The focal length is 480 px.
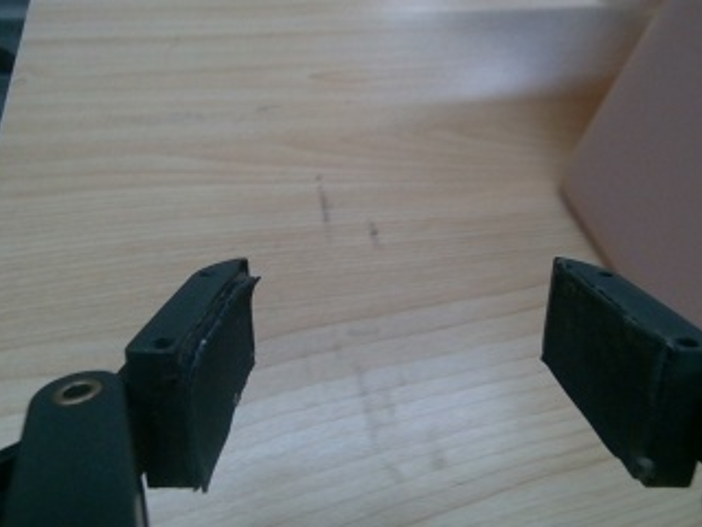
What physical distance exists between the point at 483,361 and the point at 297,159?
132mm

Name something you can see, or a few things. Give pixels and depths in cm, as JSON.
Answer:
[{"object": "pink box wall", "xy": [698, 187], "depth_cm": 17.5}]

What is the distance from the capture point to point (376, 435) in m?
0.170

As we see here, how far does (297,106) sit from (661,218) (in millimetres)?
185

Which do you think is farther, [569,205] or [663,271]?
[569,205]

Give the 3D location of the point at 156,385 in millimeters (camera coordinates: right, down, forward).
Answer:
(-28, 17, 68)

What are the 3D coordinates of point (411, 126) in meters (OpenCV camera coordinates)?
(0.034, -0.076, 0.265)

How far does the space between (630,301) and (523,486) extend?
111 millimetres

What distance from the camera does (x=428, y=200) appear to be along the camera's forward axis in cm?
23.6

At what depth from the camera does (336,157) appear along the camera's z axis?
0.246m

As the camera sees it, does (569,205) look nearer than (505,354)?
No

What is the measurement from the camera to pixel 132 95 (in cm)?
25.6

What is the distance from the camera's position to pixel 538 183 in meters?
0.252

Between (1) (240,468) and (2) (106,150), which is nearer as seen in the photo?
(1) (240,468)

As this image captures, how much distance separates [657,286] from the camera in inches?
7.90

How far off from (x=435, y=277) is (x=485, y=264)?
0.085 feet

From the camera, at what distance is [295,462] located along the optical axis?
0.162 meters

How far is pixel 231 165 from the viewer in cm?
23.5
